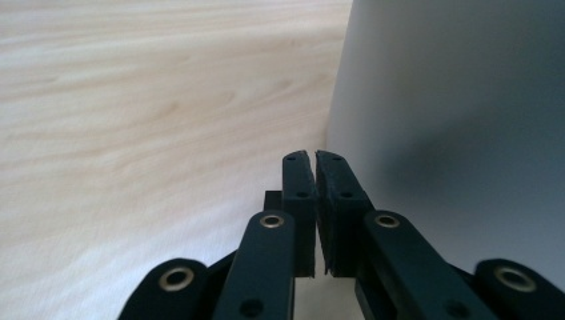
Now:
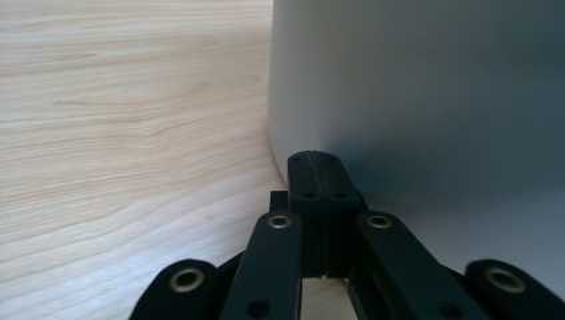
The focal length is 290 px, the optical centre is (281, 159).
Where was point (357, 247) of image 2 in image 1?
on the gripper
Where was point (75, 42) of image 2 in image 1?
[34, 65]
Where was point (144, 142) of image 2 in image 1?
[103, 179]
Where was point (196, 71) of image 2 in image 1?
[166, 91]
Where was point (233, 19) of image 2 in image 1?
[210, 29]
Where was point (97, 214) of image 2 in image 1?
[43, 271]
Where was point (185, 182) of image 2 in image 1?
[147, 225]
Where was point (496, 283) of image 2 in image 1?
on the gripper
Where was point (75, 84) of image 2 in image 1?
[30, 115]
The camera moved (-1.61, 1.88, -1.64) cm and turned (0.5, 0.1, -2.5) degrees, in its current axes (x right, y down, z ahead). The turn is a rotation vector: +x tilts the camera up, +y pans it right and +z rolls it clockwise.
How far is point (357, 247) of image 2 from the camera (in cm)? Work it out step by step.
Same point in image 1: it moves with the camera, so can't triangulate
Estimated depth ≈ 7.3 cm
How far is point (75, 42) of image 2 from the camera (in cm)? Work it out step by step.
Same point in image 1: (34, 65)
Lens distortion: small
Without the rotation = (34, 65) rotated by (-0.5, -0.1, 2.5) degrees = (38, 57)
Parallax in x = 38 − 75 = -37 px
Pixels from centre = 38 − 281 = -243 px
Depth = (focal length × move right − pixels from centre × move ahead) ÷ parallax = (290 × (-1.61) − (-243) × (-1.64)) ÷ (-37) = (-466.9 − 398.52) ÷ (-37) = -865.42 ÷ (-37) = 23.4 cm
